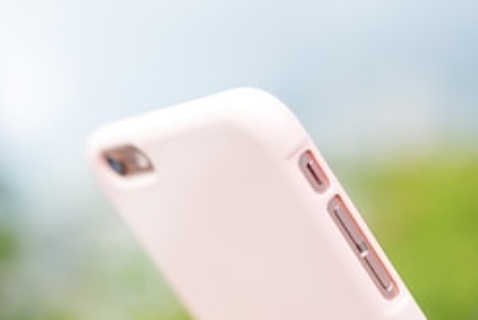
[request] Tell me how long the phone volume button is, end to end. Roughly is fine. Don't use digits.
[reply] One inch.
